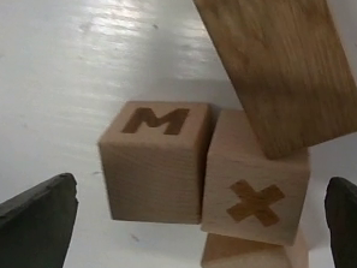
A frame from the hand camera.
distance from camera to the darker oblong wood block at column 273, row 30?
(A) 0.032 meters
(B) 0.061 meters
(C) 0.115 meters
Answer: C
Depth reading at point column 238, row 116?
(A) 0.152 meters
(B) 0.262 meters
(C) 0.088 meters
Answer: A
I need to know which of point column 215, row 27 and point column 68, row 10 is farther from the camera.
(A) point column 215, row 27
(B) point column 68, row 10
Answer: B
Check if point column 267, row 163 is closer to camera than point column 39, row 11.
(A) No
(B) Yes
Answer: B
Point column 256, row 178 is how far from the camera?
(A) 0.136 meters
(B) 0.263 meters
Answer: A
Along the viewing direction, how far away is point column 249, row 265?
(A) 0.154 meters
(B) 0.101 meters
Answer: A
